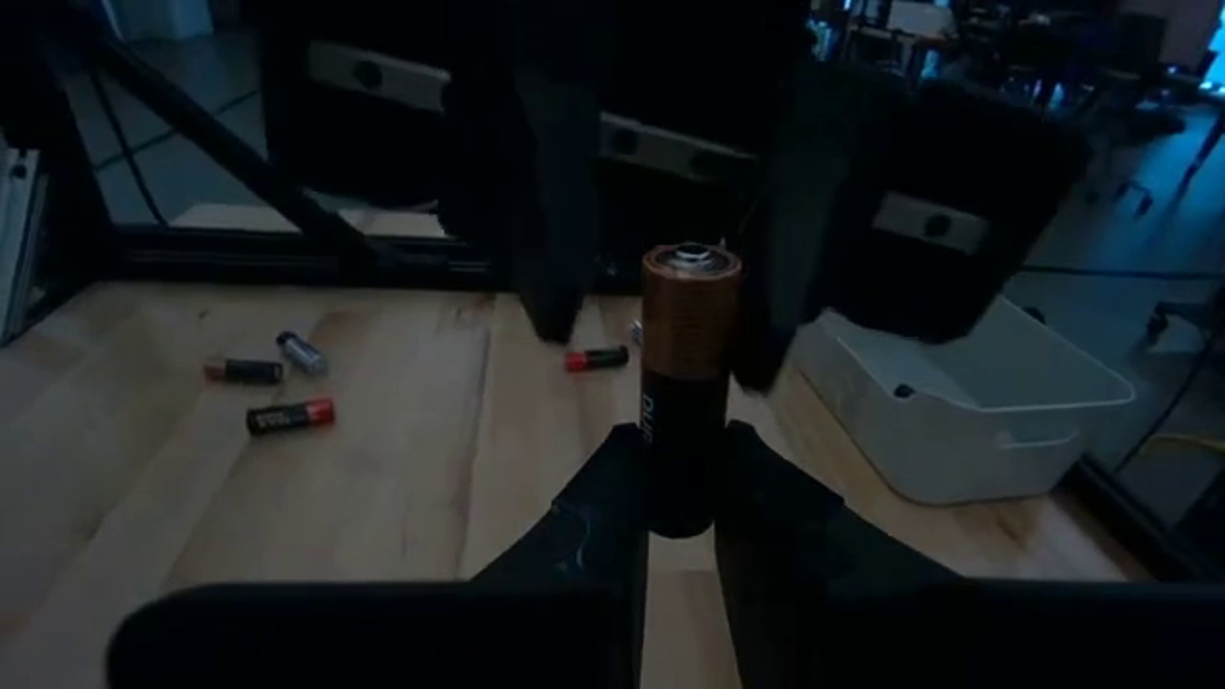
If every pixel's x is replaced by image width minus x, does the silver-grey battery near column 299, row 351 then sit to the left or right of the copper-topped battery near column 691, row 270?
right
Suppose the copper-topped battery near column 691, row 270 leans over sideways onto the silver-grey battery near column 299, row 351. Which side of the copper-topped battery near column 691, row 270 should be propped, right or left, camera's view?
left
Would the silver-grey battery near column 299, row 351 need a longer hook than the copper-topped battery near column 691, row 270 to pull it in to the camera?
yes
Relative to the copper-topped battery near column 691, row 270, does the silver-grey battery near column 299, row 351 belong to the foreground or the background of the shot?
the background
